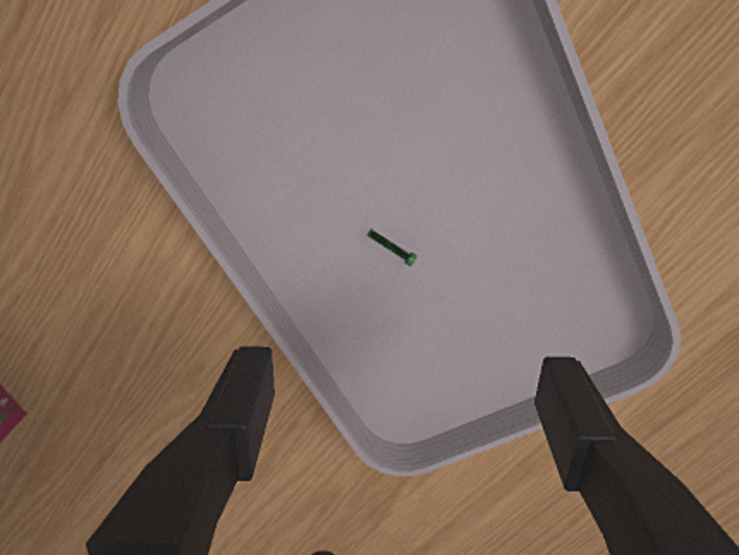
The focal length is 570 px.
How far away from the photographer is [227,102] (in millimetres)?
237

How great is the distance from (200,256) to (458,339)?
131 mm

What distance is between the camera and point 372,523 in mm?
340

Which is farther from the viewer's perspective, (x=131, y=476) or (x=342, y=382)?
(x=131, y=476)

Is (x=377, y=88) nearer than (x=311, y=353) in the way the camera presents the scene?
Yes

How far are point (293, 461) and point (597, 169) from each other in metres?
0.222

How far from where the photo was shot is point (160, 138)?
0.789ft

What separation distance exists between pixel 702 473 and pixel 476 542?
13.4 cm

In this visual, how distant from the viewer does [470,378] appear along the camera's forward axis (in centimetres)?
28.8

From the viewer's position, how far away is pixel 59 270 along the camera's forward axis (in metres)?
0.278

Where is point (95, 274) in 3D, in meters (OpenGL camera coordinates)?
(-0.133, 0.002, -0.278)

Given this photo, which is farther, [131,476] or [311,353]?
[131,476]

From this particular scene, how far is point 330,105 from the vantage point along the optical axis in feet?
0.771

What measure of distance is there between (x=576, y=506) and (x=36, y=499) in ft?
1.059

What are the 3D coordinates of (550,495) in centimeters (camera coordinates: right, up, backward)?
(10.5, -12.6, -32.3)

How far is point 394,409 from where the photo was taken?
0.981ft

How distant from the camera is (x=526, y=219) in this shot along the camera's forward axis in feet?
0.823
